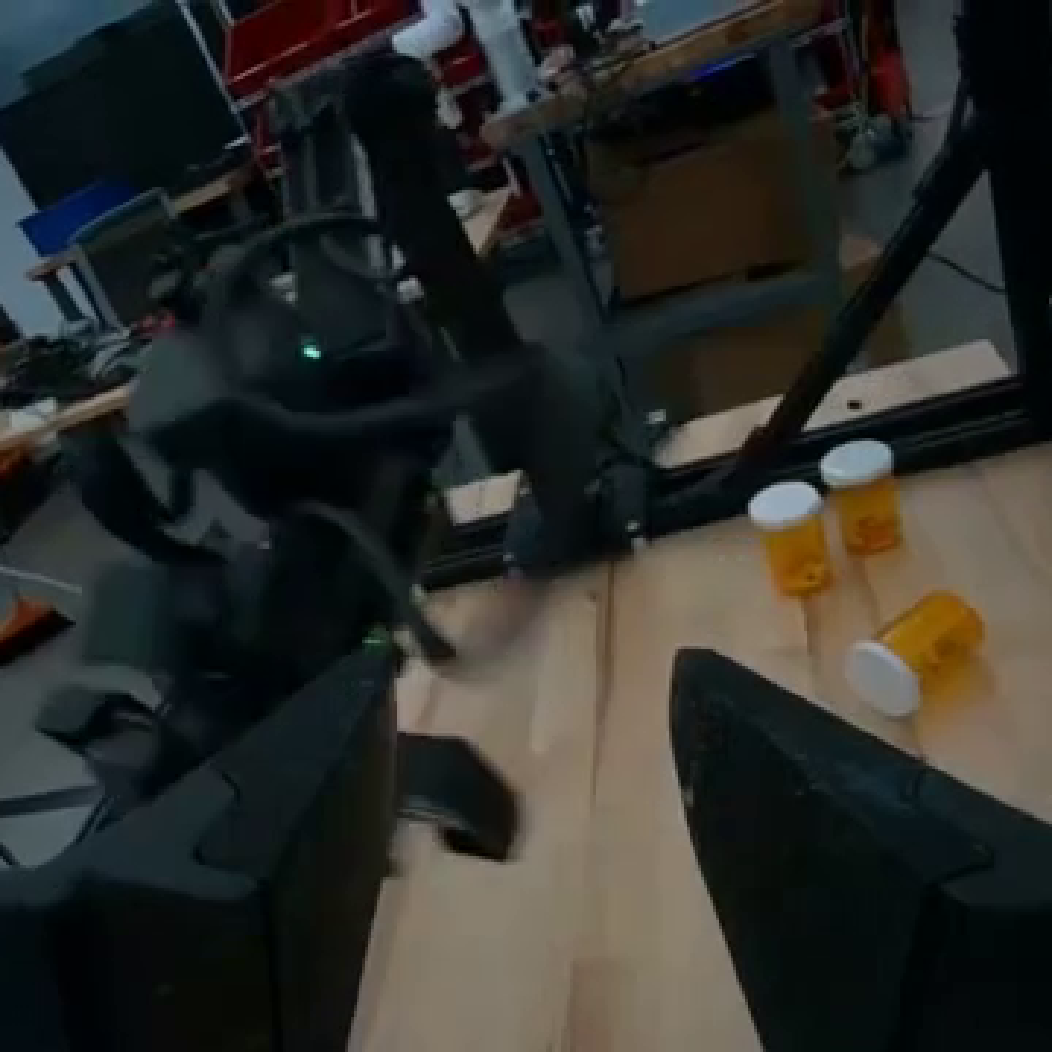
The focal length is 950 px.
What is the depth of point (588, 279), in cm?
242.1
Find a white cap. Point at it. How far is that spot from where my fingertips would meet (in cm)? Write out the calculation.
Where the fingertips would meet: pixel (549, 700), depth ~ 11.0 cm
White cap: pixel (881, 676), depth ~ 52.1 cm
Ahead = object depth - fingertip depth = 52.1 - 11.0 = 41.1 cm
Right of the fingertips ~ 22.2 cm
Down from the fingertips ~ 5.9 cm
Distance = sqrt(ahead**2 + right**2 + down**2) = sqrt(41.1**2 + 22.2**2 + 5.9**2) = 47.1 cm
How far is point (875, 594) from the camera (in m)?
0.620
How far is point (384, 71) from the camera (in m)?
0.506
